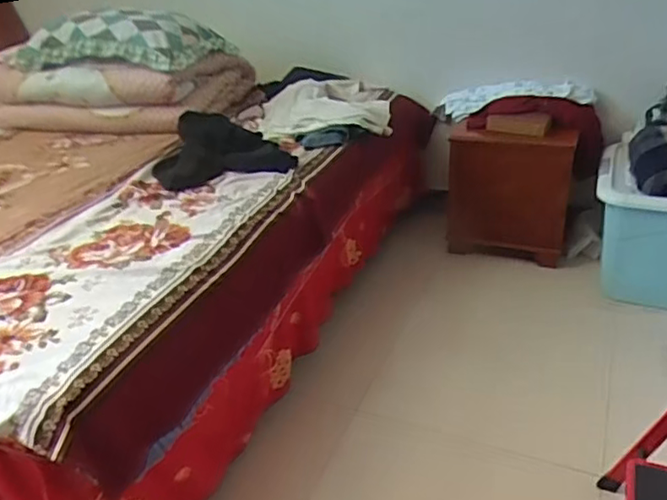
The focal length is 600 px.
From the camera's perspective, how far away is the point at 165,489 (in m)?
1.136

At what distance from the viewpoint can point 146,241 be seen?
1.361 meters

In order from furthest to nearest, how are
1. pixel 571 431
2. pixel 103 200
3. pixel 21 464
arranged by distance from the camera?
1. pixel 571 431
2. pixel 103 200
3. pixel 21 464

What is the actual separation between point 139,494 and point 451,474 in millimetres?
705

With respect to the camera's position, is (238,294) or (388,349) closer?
(238,294)

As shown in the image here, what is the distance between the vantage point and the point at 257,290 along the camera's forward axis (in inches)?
53.58

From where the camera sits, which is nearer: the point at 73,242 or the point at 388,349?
the point at 73,242

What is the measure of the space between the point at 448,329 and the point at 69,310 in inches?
46.44

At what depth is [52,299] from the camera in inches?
46.46

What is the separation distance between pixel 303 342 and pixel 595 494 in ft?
2.581

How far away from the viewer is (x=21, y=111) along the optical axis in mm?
2106

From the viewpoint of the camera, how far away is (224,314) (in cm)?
124.3

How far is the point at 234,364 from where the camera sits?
1.278m

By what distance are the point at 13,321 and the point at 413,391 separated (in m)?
1.141

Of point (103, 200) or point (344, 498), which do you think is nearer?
point (344, 498)

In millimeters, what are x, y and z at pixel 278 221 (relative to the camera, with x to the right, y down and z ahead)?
(-134, -69, 1460)

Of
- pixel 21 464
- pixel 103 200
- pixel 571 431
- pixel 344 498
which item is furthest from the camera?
pixel 571 431

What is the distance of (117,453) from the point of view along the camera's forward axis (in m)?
1.023

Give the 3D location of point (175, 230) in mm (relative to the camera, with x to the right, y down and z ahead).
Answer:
(-365, -46, 1390)

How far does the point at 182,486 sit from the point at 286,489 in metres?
0.322

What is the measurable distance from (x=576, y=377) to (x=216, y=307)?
47.99 inches

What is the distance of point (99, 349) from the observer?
3.436 feet

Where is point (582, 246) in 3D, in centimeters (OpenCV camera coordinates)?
(87.4, -1.3, 211.8)
